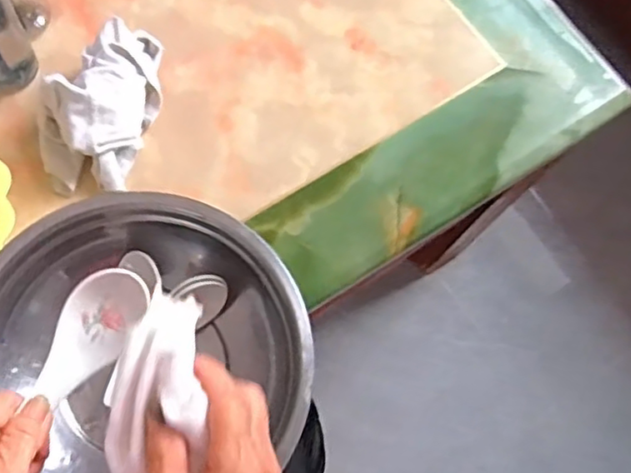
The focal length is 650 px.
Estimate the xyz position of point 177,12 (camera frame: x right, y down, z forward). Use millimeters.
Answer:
(-137, -220, 640)

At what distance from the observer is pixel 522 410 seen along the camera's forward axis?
37.49 inches

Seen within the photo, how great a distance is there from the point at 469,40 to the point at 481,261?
525 mm

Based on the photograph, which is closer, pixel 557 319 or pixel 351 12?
pixel 351 12

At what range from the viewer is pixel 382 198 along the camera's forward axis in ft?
1.972

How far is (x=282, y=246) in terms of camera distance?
1.897 ft

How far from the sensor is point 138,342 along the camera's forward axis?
34.5 centimetres

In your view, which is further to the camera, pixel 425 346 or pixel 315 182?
pixel 425 346

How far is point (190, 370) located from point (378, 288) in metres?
0.763

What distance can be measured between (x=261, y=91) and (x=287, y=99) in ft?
0.087

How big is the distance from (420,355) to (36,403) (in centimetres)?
72.1

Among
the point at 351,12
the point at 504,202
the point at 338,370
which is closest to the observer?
the point at 351,12

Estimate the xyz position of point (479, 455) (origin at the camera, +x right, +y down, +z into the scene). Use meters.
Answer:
(0.226, 0.303, 0.912)

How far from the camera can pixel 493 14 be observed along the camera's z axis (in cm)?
67.8

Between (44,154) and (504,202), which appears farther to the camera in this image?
(504,202)

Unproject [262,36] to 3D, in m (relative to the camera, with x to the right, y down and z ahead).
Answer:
(-0.052, -0.195, 0.639)

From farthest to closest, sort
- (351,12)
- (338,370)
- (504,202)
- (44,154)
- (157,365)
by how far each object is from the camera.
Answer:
(338,370)
(504,202)
(351,12)
(44,154)
(157,365)

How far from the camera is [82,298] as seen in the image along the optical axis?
1.241 ft

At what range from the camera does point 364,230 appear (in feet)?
1.945

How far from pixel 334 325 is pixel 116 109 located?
2.074 feet

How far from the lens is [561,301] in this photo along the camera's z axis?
3.729 ft

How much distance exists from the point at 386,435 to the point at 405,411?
4.8 centimetres

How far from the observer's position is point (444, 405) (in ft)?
3.079
